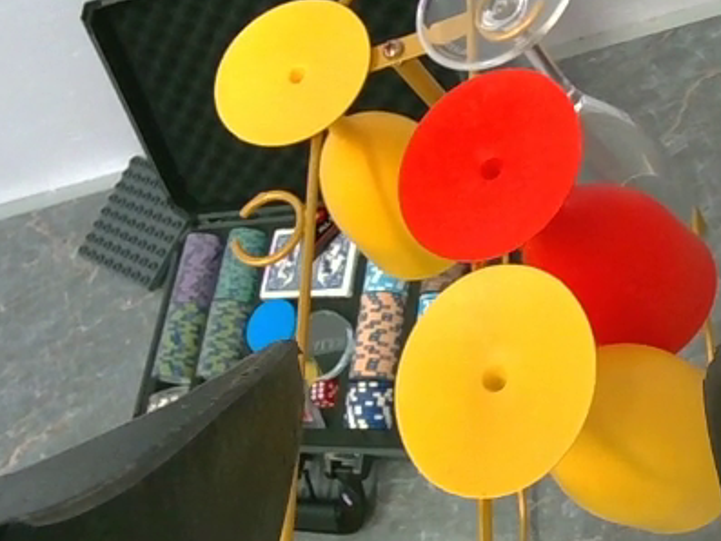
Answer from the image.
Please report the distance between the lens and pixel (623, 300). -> From the viewpoint of this photo, pixel (623, 300) is 0.328 metres away.
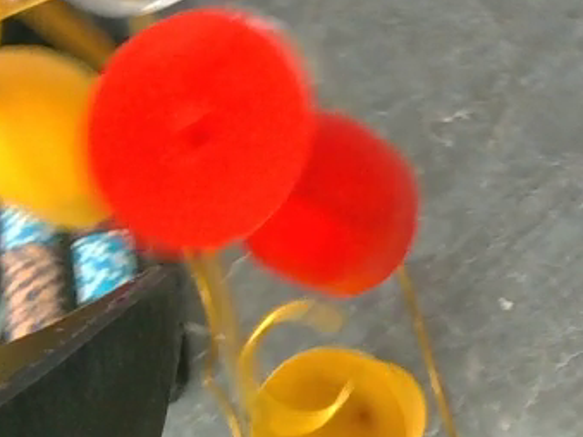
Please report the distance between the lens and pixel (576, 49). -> From the viewpoint of this photo, pixel (576, 49) is 0.556 metres away.
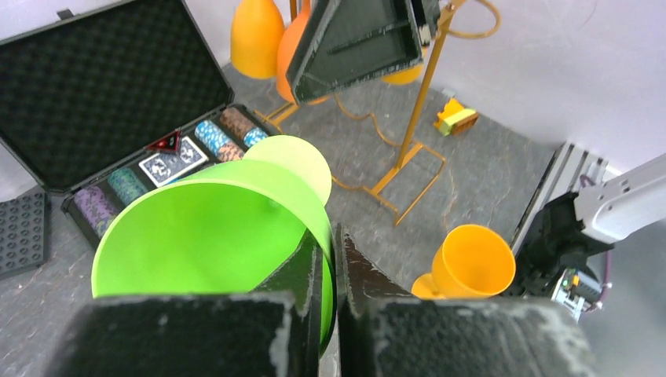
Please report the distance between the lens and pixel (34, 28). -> From the viewpoint of this photo, pixel (34, 28) is 0.468 metres away.
